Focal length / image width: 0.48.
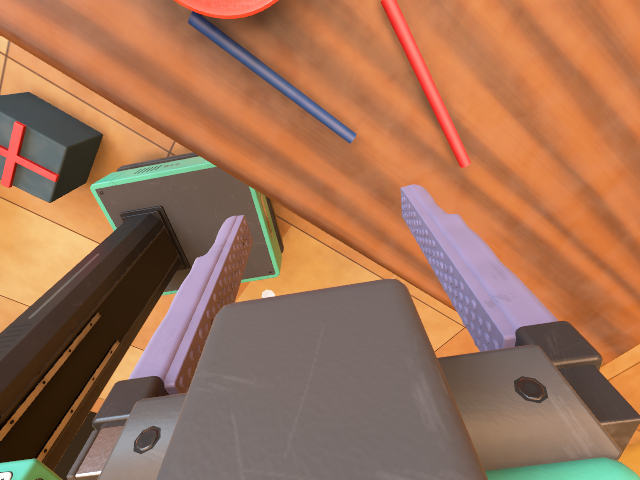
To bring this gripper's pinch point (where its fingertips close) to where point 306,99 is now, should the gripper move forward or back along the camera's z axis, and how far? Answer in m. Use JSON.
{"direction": "forward", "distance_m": 0.142}

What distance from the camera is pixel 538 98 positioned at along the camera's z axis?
12.76 inches

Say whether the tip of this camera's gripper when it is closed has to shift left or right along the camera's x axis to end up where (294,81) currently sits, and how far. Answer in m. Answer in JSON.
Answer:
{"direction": "left", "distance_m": 0.027}

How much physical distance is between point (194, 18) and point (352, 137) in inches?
6.84

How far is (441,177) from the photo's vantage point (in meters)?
0.364

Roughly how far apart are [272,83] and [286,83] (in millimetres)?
13

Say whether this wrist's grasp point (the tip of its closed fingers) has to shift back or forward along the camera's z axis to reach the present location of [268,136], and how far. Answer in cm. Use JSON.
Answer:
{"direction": "forward", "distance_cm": 16.8}

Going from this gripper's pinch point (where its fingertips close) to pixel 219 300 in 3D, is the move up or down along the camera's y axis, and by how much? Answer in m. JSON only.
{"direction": "down", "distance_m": 0.035}

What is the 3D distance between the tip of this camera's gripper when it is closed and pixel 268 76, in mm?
197

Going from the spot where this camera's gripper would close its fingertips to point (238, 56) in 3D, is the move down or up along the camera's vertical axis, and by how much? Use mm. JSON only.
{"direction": "up", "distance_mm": 154}

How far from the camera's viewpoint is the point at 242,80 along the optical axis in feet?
1.014

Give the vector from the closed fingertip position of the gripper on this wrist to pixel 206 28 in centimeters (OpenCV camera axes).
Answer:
(-10.1, -17.1, 11.0)

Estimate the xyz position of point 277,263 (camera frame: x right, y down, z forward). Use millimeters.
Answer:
(-134, 74, 1000)

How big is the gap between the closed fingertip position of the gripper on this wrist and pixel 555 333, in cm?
11.5

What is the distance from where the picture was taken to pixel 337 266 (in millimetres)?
1298

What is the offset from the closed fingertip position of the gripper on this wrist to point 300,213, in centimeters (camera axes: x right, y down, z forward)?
(-2.6, -1.9, 21.6)

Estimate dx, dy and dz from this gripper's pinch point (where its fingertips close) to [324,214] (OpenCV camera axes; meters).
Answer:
(0.003, -0.018, 0.215)

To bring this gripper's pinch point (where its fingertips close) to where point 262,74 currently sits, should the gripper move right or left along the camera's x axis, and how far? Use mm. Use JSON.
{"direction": "left", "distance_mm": 56}

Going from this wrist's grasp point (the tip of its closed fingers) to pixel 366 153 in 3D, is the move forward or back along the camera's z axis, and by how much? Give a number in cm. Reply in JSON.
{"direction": "forward", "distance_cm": 18.0}
